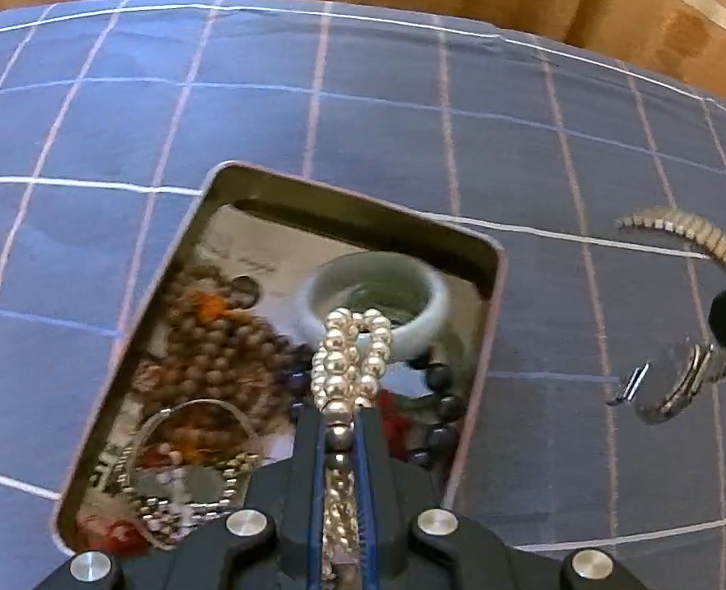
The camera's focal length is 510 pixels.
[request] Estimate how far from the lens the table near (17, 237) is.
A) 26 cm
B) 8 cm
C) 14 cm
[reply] A
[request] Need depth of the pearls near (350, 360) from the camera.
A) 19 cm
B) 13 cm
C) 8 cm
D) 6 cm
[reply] B
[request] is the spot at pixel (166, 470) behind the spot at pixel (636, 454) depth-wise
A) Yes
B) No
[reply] B
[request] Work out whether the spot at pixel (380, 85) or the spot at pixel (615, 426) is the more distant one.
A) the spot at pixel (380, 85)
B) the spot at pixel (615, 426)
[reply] A
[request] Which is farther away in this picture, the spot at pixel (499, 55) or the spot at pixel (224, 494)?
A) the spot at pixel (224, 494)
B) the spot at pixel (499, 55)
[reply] B
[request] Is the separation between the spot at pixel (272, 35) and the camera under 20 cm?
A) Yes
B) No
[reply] B
